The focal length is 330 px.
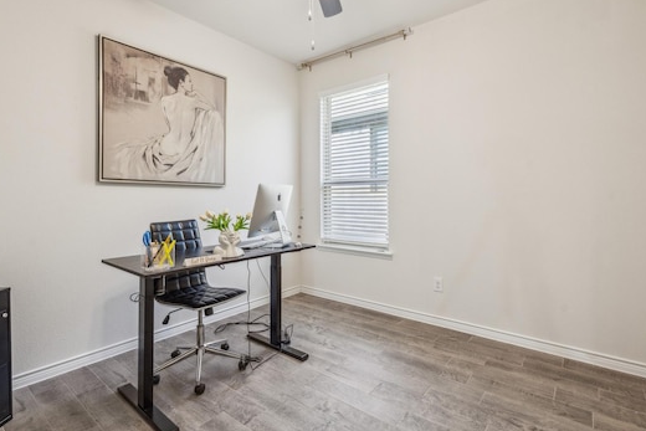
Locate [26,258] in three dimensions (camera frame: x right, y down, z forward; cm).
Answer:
(-184, 26, 206)

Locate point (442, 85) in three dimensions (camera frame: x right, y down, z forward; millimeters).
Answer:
(1074, -1172, 2858)

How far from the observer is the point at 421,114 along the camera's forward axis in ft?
9.81

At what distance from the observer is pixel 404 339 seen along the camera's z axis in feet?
8.99

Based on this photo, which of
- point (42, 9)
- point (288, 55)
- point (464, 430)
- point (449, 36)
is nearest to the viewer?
point (464, 430)

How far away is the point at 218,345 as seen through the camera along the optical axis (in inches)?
103

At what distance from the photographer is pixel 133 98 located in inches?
96.8

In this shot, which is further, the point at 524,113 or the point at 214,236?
the point at 214,236

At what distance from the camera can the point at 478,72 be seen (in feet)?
8.74

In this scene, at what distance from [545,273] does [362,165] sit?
6.15 ft

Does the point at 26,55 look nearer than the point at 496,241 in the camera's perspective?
Yes

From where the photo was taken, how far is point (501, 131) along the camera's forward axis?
2.59 meters

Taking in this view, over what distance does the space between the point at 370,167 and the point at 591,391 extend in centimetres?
237

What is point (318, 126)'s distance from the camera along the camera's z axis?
3.77 m

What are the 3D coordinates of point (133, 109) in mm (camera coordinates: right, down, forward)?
(-1443, -812, 2462)

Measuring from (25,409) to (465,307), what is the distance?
3.04 metres

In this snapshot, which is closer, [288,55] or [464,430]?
[464,430]

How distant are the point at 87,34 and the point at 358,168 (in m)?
2.51

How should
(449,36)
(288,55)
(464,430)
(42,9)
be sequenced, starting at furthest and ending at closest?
(288,55)
(449,36)
(42,9)
(464,430)

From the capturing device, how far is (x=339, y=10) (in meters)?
1.98

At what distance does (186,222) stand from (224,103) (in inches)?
48.8

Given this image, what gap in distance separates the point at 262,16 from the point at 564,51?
94.8 inches

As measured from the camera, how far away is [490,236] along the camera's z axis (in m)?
2.69
